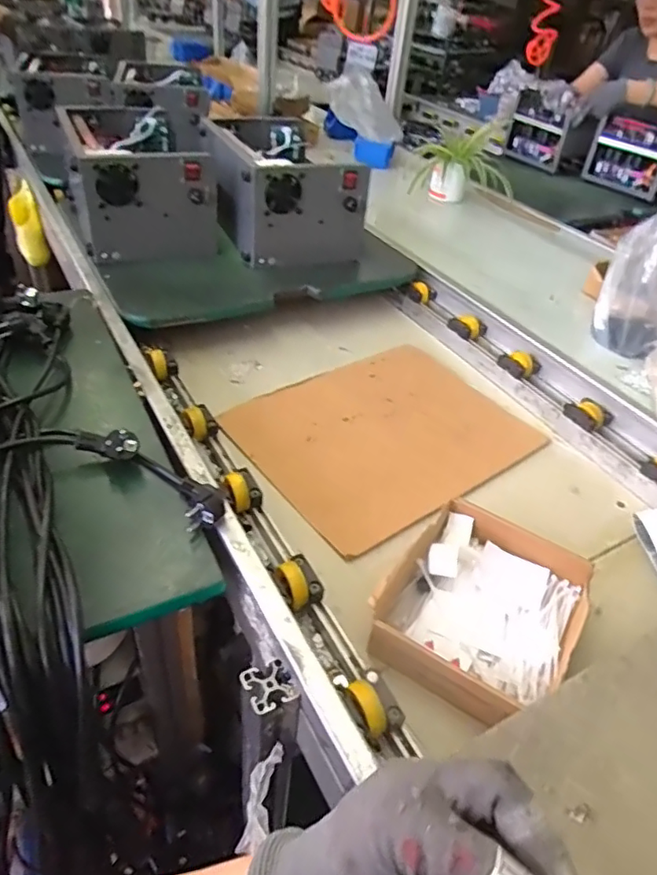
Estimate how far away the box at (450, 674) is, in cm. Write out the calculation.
Opposite edges: (385, 579), (567, 670)
Real span ~ 22.1 cm
Span in pixels = sqrt((567 - 385)**2 + (670 - 579)**2) = 203 px
Focal length ~ 570 px
Distance = focal length * real span / span in pixels = 570 * 22.1 / 203 = 62.1 cm
